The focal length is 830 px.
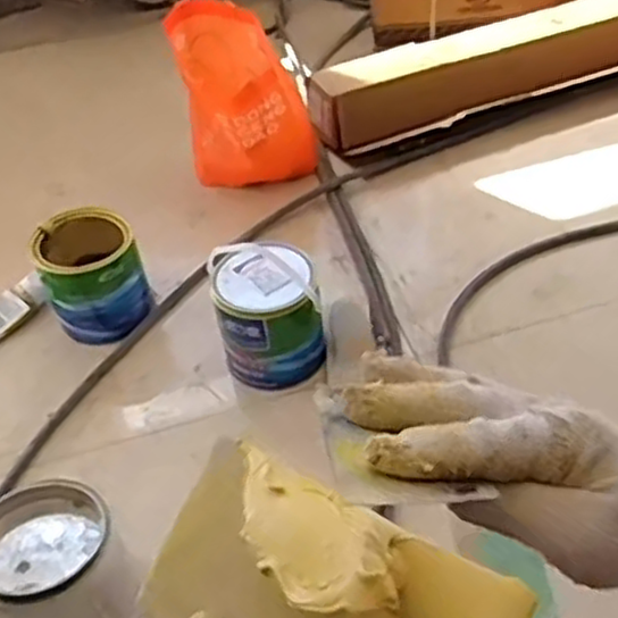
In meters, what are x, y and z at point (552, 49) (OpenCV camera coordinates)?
(0.518, -0.550, 1.768)

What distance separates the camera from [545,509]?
36.3 cm

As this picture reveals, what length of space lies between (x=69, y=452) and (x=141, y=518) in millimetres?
171

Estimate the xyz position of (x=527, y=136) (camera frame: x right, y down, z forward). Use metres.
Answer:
(0.438, -0.343, 1.658)

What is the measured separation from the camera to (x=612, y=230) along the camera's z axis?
146.5 centimetres

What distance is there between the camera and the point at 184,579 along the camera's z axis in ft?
1.169

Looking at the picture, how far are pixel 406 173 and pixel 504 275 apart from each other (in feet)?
1.292

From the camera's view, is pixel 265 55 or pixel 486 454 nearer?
pixel 486 454

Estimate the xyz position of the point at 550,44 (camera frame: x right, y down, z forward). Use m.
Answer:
(0.513, -0.559, 1.768)

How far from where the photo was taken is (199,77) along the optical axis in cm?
155.6

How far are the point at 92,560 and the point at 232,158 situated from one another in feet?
2.965

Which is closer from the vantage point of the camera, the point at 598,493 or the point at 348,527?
the point at 348,527

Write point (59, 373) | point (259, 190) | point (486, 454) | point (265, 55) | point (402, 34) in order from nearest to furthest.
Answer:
point (486, 454) → point (59, 373) → point (265, 55) → point (259, 190) → point (402, 34)

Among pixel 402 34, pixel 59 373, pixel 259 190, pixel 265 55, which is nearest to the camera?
pixel 59 373

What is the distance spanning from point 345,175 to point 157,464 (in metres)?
0.696

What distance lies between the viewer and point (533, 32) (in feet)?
5.701

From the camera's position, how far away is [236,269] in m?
1.181

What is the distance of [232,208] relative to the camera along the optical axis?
1628 millimetres

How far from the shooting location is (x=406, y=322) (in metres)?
1.312

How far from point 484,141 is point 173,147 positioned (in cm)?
61.0

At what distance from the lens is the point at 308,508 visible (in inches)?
12.55

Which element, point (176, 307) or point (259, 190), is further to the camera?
point (259, 190)

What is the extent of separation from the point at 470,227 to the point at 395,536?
1.199m
